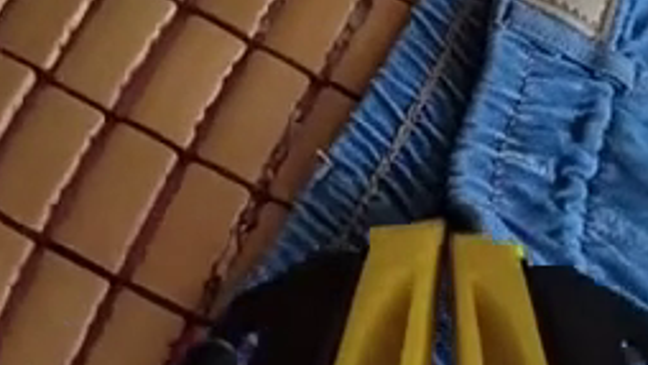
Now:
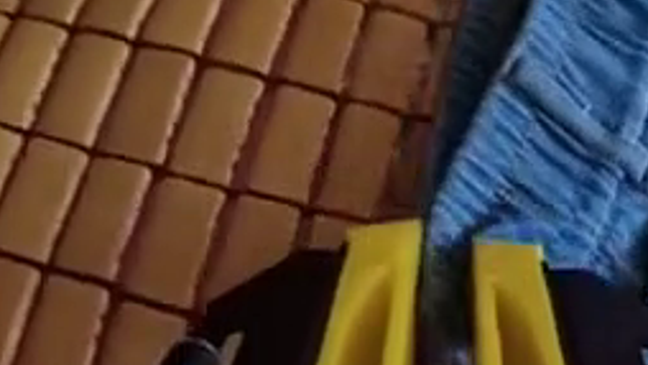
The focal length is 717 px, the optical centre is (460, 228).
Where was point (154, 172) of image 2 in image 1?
[38, 76]
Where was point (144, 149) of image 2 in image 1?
[34, 49]
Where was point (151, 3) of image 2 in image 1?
out of view
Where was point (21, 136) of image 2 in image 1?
out of view
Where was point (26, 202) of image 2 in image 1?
out of view
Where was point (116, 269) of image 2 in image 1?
out of view
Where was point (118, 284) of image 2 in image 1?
out of view
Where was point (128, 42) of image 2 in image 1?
out of view
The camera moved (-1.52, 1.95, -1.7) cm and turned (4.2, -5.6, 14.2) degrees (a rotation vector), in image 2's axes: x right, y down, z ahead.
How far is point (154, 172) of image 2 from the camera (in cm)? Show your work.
In image 1: (38, 76)
Lens distortion: too large to triangulate
Depth: about 24.9 cm
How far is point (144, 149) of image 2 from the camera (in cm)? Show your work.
In image 1: (34, 49)
Lens distortion: too large to triangulate
Depth: about 24.9 cm
